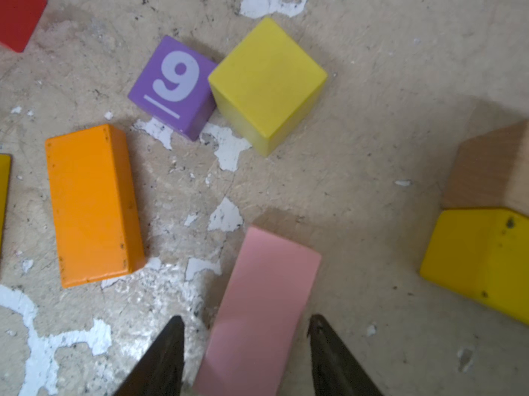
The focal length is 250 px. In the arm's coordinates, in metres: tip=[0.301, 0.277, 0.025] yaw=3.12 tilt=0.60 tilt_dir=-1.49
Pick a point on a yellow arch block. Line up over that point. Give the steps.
Yellow arch block: pixel (498, 257)
Where the gripper would land: (242, 331)
Error right in the image ≈ 0.080 m
Error up in the image ≈ 0.028 m
Image right, in the arm's axes = (cos(yaw), sin(yaw)) = (cos(3.12), sin(3.12)) = (-1.000, 0.022)
Image up, in the arm's axes = (-sin(yaw), cos(yaw)) = (-0.022, -1.000)
Move = error right · image right + error up · image up = 0.080 · (-1.000, 0.022) + 0.028 · (-0.022, -1.000) = (-0.081, -0.026) m
New position = tip + move = (0.301, 0.277) + (-0.081, -0.026) = (0.220, 0.251) m
Length of the move = √((-0.081)² + (-0.026)²) = 0.085 m
Lined up already (within 0.02 m)? 0.085 ≥ 0.02, so no
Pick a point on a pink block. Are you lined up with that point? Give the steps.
Pink block: pixel (240, 373)
Where the gripper would land: (242, 331)
Error right in the image ≈ -0.001 m
Error up in the image ≈ -0.014 m
Image right, in the arm's axes = (cos(yaw), sin(yaw)) = (cos(3.12), sin(3.12)) = (-1.000, 0.022)
Image up, in the arm's axes = (-sin(yaw), cos(yaw)) = (-0.022, -1.000)
Move = error right · image right + error up · image up = -0.001 · (-1.000, 0.022) + (-0.014) · (-0.022, -1.000) = (0.001, 0.014) m
New position = tip + move = (0.301, 0.277) + (0.001, 0.014) = (0.302, 0.291) m
Length of the move = √(0.001² + 0.014²) = 0.014 m
Lined up (within 0.02 m)? 0.014 < 0.02, so yes
